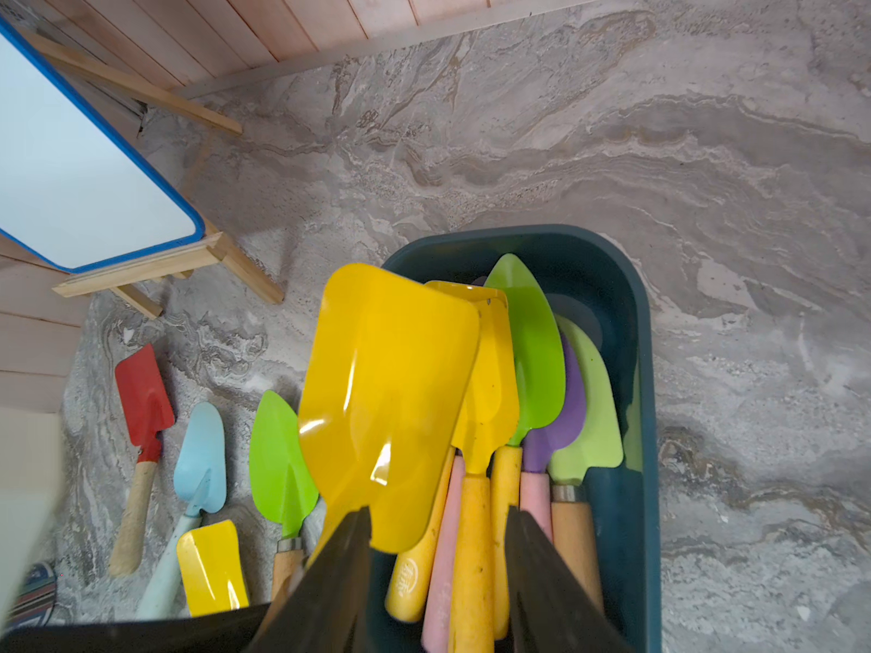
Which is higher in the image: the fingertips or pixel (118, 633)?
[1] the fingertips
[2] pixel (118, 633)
[1]
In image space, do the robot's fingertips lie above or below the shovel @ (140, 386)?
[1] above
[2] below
[2]
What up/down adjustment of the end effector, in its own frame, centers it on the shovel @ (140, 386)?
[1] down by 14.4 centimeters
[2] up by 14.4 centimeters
[1]
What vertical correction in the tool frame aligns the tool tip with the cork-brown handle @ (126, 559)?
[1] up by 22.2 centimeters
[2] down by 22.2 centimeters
[2]
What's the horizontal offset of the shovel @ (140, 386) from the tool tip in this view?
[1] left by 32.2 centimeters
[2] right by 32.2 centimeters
[1]
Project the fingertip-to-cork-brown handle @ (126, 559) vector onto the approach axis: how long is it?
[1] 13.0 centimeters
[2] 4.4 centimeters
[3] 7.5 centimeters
[1]
